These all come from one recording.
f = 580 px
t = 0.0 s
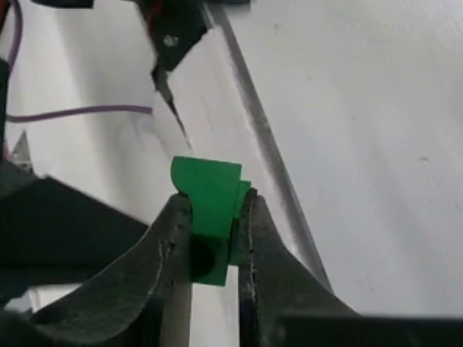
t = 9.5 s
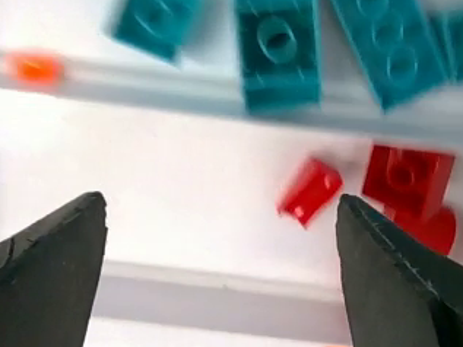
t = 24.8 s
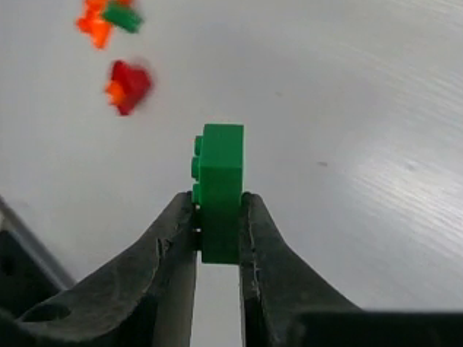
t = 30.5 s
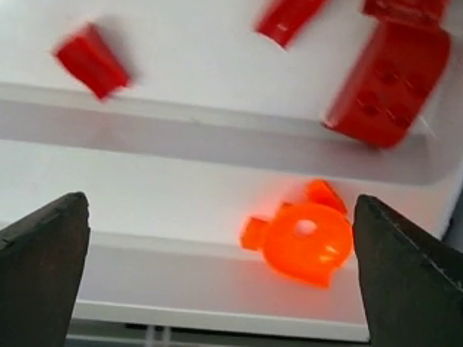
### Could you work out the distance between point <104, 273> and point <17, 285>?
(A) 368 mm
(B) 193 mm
(B) 193 mm

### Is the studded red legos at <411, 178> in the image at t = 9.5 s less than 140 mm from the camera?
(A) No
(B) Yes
(A) No

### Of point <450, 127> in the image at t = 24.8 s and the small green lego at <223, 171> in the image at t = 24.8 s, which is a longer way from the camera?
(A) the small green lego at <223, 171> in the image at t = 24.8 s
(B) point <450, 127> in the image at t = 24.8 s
(B) point <450, 127> in the image at t = 24.8 s

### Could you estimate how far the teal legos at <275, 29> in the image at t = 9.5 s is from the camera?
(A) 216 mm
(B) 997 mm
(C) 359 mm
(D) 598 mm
(A) 216 mm

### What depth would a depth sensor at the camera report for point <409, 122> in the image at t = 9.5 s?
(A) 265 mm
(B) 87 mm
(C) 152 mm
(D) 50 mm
(A) 265 mm

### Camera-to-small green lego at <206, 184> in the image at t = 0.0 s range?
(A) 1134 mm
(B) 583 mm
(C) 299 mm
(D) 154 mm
(D) 154 mm

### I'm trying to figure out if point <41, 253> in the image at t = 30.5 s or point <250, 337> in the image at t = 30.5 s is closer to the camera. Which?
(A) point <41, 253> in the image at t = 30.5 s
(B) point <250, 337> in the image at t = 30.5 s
(A) point <41, 253> in the image at t = 30.5 s

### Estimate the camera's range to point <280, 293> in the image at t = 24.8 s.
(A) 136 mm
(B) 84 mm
(B) 84 mm

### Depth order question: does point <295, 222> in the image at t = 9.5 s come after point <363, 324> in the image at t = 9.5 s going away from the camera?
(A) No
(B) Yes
(B) Yes

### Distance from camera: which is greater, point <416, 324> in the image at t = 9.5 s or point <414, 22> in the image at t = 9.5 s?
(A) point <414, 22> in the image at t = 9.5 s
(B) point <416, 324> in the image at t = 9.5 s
(A) point <414, 22> in the image at t = 9.5 s

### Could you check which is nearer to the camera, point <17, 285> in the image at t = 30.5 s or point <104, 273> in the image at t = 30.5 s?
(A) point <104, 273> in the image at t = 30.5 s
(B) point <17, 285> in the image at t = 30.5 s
(B) point <17, 285> in the image at t = 30.5 s

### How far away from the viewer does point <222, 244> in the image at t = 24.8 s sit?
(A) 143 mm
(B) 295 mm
(A) 143 mm

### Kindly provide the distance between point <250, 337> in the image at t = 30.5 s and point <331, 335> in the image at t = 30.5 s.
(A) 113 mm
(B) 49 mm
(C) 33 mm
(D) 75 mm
(B) 49 mm

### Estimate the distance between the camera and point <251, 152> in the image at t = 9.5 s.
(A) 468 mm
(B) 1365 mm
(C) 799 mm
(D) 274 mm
(D) 274 mm

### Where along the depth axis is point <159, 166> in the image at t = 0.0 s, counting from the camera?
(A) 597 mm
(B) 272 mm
(A) 597 mm

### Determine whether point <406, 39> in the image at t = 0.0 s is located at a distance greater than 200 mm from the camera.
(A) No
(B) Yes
(B) Yes

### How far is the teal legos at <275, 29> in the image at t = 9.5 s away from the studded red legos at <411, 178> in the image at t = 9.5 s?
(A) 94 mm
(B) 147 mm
(A) 94 mm

